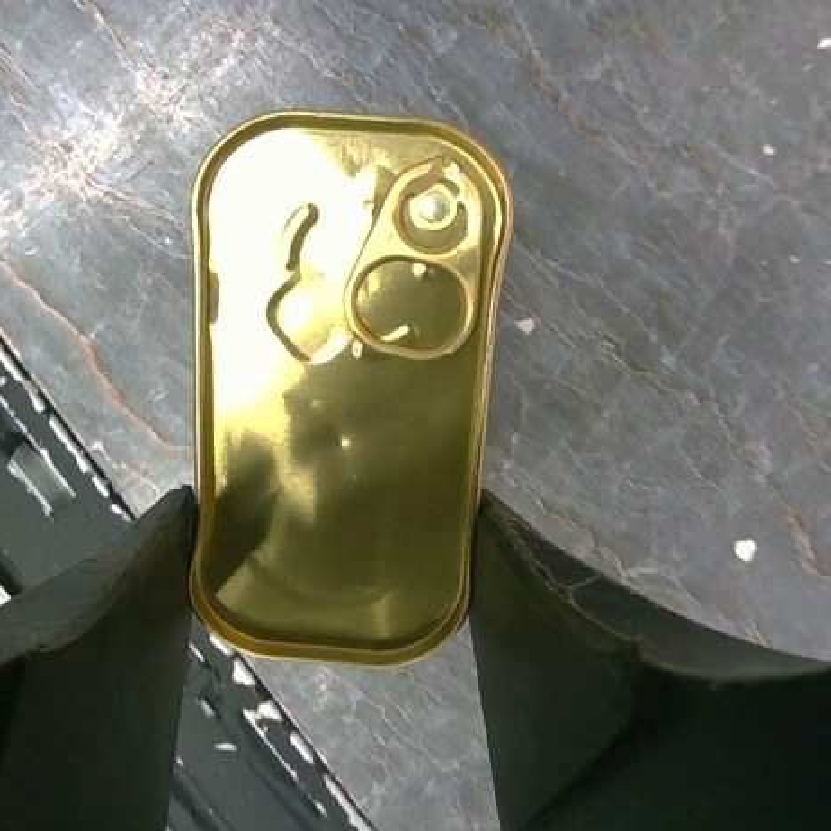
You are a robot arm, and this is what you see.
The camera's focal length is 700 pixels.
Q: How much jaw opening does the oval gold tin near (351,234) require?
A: 51 millimeters.
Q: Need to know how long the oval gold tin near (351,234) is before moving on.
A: 95 millimeters.
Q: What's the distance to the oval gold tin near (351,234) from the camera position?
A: 118 millimeters.
